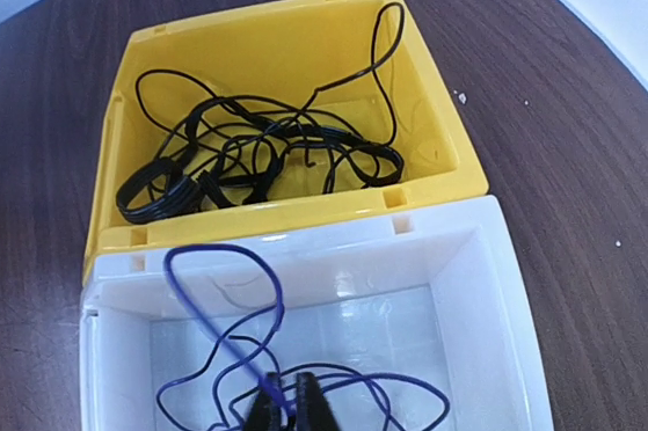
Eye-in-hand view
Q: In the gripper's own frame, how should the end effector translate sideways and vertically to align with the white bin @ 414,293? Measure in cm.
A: 6.3 cm right, then 3.7 cm down.
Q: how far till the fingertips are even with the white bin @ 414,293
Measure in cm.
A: 8.1 cm.
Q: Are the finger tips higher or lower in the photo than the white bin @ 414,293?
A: Lower.
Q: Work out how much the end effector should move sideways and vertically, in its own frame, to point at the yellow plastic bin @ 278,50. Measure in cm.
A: 0.4 cm left, then 7.0 cm up.
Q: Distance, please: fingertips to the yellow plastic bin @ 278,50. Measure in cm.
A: 16.4 cm.
